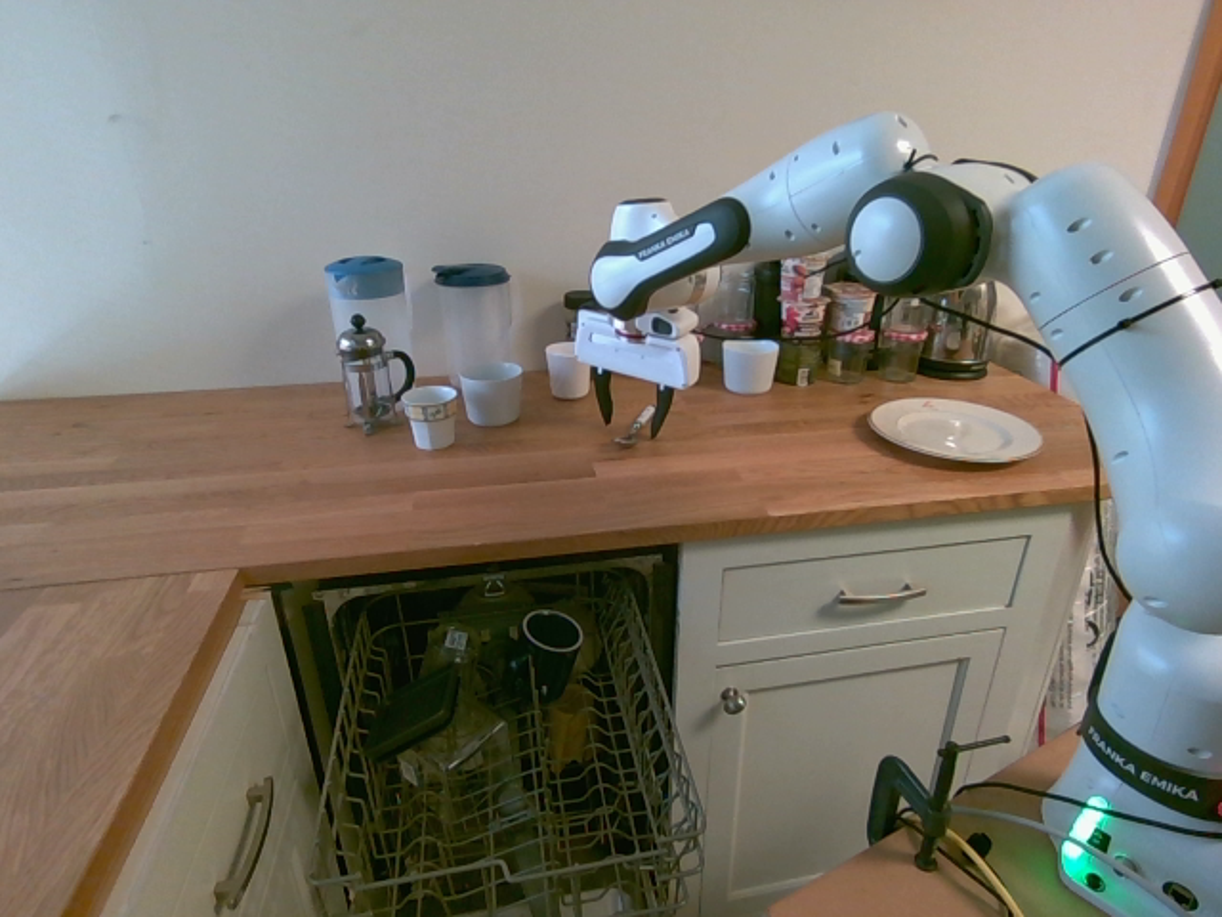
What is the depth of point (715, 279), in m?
0.992
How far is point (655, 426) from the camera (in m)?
1.164
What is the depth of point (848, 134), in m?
0.717
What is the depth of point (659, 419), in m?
1.158
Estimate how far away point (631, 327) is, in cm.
108.0
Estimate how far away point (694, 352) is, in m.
1.090
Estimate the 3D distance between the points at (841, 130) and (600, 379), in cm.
54.7
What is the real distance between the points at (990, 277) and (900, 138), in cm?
14.9
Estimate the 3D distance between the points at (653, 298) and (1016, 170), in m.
0.406
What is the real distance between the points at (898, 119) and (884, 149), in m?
0.034
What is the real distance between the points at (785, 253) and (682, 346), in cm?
27.4
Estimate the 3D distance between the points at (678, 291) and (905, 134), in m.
0.336
